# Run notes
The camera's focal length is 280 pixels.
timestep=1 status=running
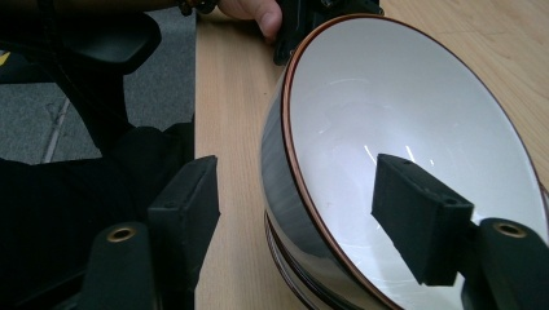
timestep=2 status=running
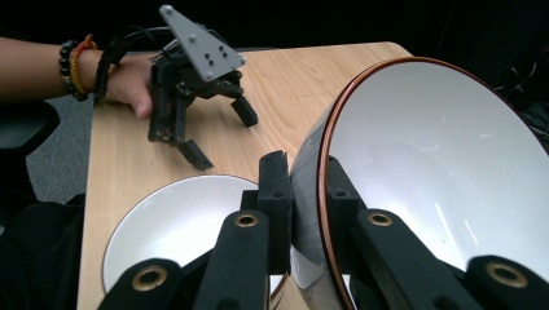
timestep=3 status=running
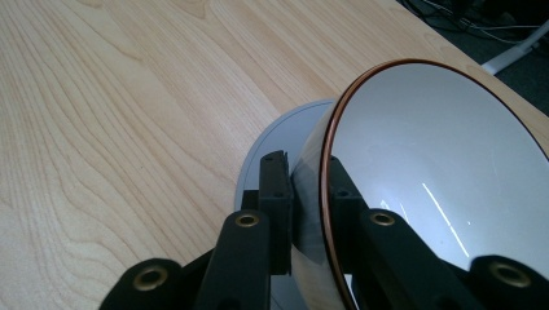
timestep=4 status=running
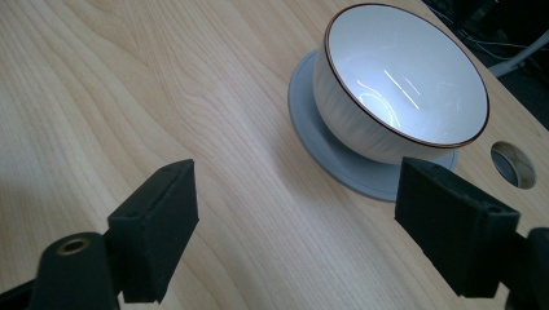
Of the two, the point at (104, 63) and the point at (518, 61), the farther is the point at (518, 61).
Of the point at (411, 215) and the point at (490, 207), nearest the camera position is the point at (490, 207).
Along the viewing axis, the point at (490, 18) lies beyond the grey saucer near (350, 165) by 1665 millimetres.
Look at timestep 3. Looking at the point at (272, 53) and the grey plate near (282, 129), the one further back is the point at (272, 53).
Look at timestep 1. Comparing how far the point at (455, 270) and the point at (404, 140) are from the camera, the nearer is the point at (455, 270).
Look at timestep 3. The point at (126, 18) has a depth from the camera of 212 millimetres.
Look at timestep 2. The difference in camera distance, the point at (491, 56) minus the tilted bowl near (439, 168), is 1196 millimetres.
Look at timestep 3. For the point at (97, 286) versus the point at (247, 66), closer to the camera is the point at (97, 286).
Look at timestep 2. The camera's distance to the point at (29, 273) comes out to 274 millimetres.
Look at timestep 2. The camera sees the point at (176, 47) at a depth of 275 millimetres.
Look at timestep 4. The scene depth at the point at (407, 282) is 190 millimetres.
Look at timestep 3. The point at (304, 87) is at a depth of 208 millimetres.
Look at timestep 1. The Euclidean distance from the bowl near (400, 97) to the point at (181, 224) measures 123 millimetres.
